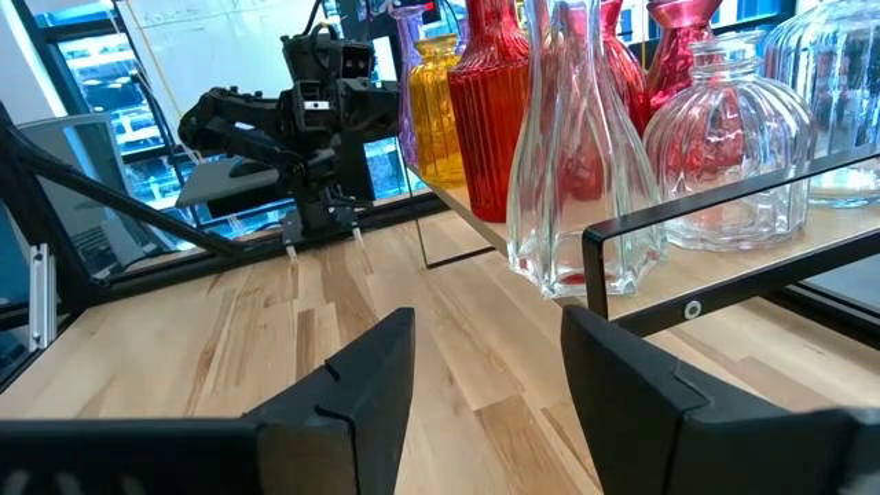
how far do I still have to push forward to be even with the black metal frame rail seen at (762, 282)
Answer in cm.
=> Looks like 5.7 cm.
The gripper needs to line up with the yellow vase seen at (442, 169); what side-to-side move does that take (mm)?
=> For the yellow vase seen at (442, 169): 16 mm left.
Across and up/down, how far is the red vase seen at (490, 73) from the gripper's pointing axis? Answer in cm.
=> The sideways and vertical offset from the gripper's axis to the red vase seen at (490, 73) is 1.1 cm right and 6.0 cm up.
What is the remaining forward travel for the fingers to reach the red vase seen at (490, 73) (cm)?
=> The red vase seen at (490, 73): 15.5 cm.
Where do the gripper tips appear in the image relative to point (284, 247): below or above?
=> In the image, the gripper tips are below point (284, 247).
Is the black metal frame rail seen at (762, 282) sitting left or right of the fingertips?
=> It's right for the black metal frame rail seen at (762, 282).
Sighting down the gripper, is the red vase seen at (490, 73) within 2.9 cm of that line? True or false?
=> false
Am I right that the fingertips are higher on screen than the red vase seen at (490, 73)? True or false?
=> False.
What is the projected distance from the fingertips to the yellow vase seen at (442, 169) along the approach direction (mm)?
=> About 270 mm along the axis.
